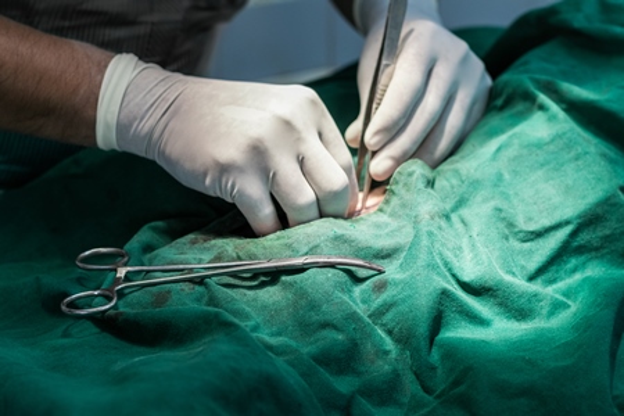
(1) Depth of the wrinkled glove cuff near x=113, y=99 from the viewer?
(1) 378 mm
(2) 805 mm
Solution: 2
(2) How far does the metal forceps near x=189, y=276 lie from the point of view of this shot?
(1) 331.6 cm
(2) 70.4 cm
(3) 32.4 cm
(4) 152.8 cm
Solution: 2
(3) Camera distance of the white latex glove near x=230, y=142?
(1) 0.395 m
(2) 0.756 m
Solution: 2
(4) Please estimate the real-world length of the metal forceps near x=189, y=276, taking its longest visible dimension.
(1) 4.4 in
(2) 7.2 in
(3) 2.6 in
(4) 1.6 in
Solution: 2
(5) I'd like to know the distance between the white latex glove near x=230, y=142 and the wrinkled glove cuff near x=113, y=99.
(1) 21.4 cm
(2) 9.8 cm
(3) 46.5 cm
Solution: 2
